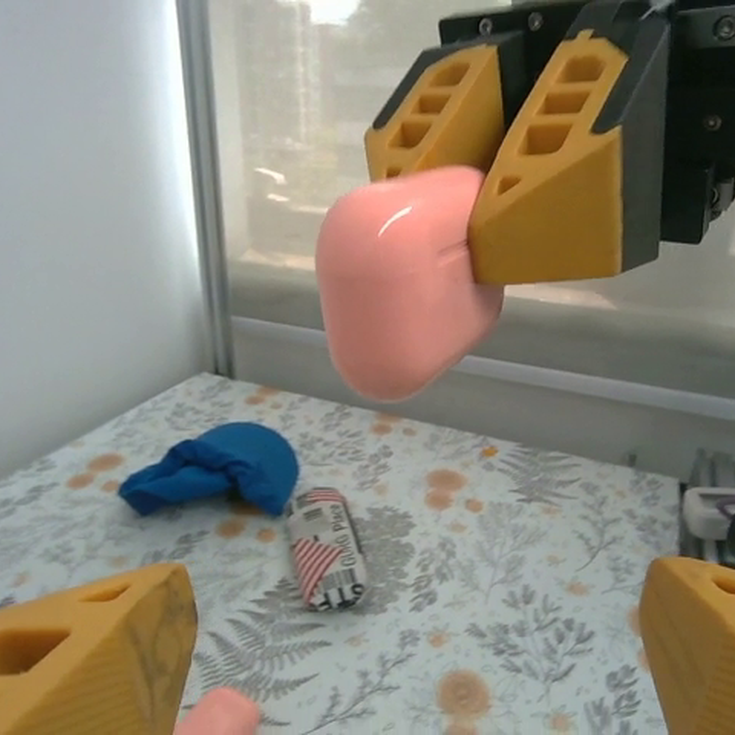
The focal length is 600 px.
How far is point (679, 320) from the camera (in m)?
0.774
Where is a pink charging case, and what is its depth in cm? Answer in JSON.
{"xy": [406, 310], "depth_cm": 11.4}
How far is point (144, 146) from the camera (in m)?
0.815
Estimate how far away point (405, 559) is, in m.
0.570
